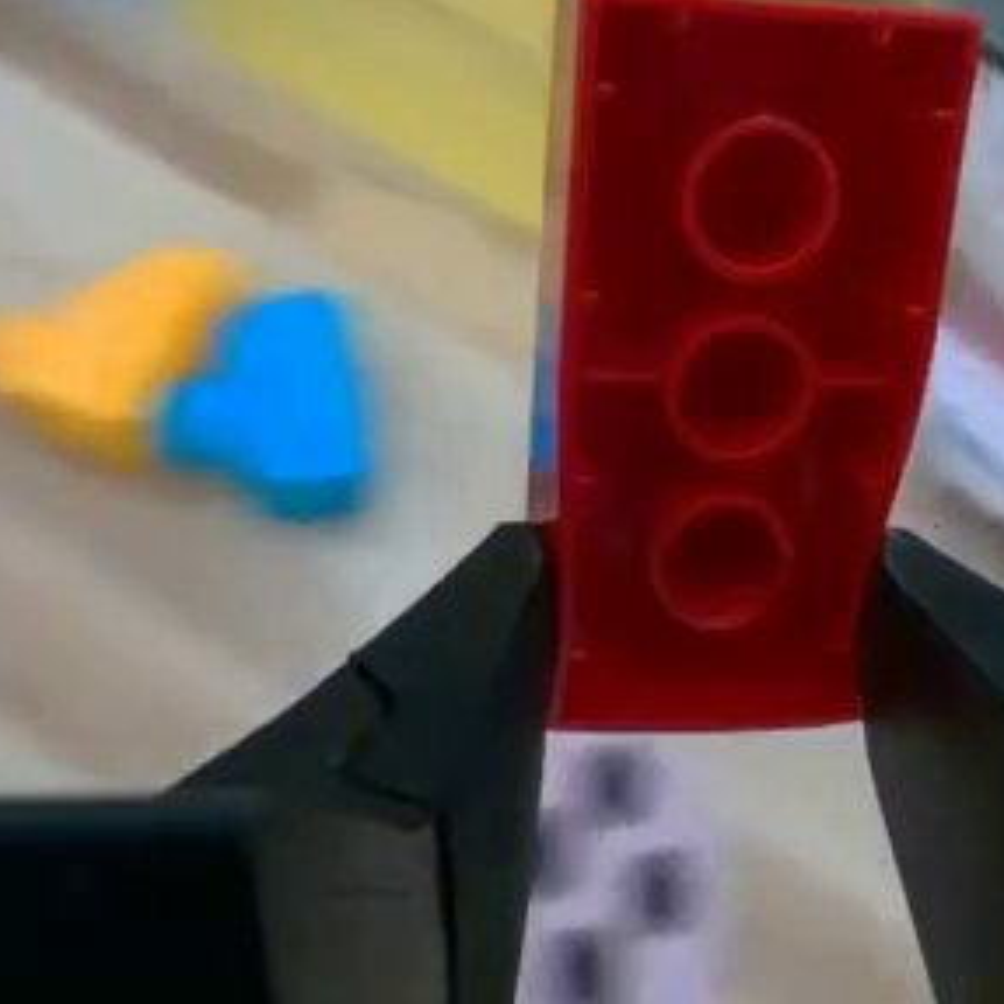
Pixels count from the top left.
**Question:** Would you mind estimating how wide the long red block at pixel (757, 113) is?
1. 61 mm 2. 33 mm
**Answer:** 2.

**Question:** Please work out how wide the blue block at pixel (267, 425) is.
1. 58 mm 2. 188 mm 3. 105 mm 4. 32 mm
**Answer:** 1.

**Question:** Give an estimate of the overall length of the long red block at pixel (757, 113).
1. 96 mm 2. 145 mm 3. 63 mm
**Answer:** 3.

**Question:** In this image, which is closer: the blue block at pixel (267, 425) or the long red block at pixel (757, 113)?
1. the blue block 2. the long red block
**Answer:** 2.

